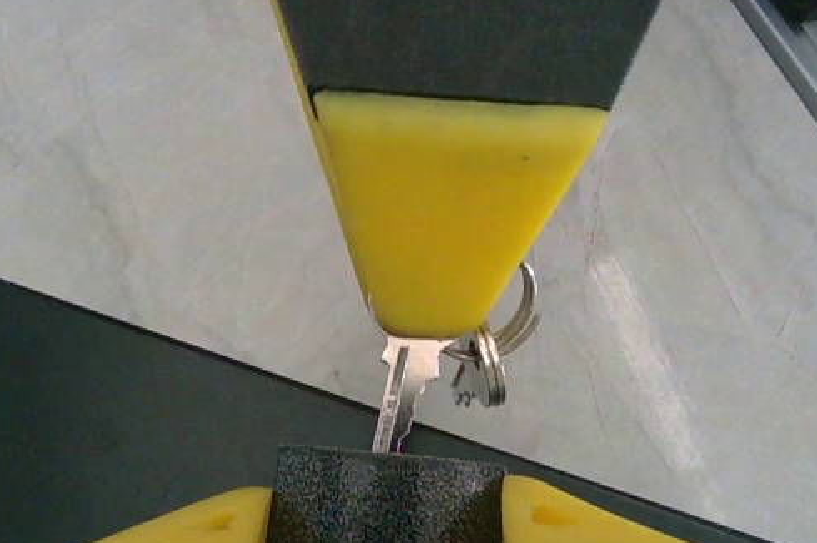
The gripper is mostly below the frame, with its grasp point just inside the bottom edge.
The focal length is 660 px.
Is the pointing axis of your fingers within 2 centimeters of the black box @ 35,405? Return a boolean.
False
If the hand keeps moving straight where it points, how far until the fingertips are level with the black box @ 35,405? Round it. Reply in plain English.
Looking down the gripper's axis, the fingertips are behind the black box @ 35,405 by 2 centimeters.
